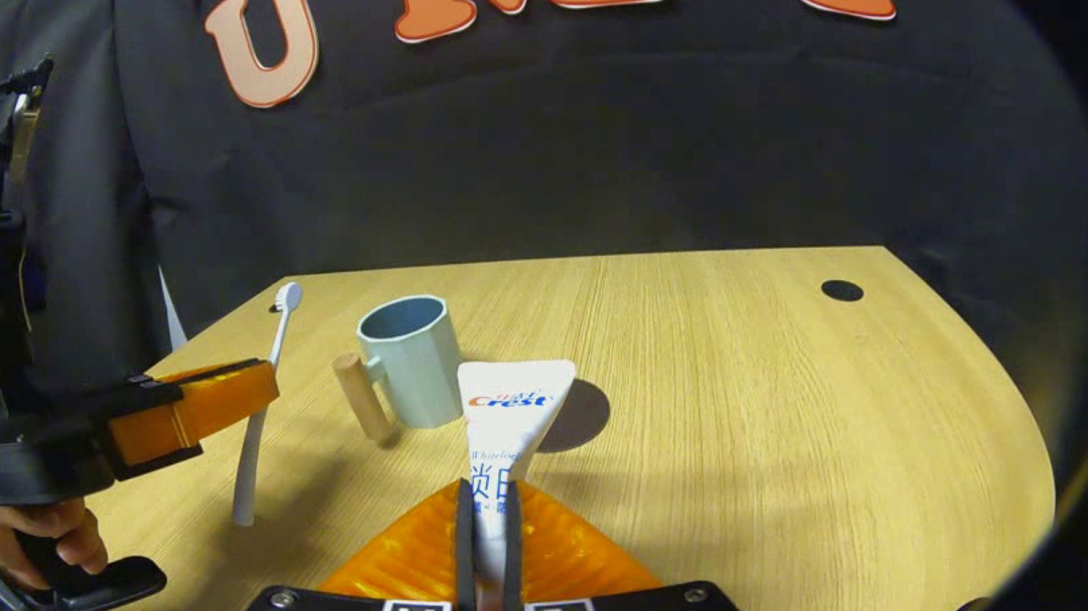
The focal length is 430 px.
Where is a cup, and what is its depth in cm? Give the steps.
Position in the image: (408, 361)
Opposite edges: (340, 383), (459, 351)
Apparent size = sqrt((459 - 340)^2 + (383 - 351)^2) = 123 px
Physical size: about 9.0 cm
Depth = focal length * physical size / apparent size = 430 * 9.0 / 123 = 31.5 cm
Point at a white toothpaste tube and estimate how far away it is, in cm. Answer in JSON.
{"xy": [511, 392], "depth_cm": 17.1}
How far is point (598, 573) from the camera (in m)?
0.084
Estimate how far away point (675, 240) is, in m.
0.524
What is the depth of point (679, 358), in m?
0.345
